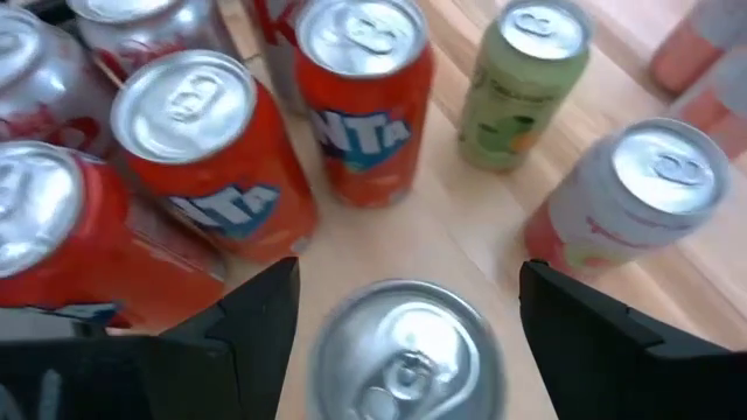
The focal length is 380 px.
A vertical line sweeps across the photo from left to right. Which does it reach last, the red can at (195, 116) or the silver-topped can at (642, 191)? the silver-topped can
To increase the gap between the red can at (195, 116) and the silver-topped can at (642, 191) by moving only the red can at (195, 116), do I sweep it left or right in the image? left
